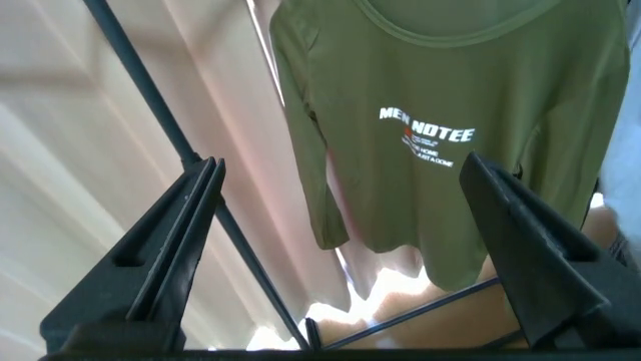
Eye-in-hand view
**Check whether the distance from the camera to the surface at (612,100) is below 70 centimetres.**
Yes.

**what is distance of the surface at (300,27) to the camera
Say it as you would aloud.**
Forty-six centimetres.

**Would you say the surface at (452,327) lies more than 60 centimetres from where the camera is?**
Yes.

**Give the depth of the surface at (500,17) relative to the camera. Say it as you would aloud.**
Thirty-two centimetres.

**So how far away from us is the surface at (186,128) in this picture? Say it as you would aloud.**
Sixty centimetres.

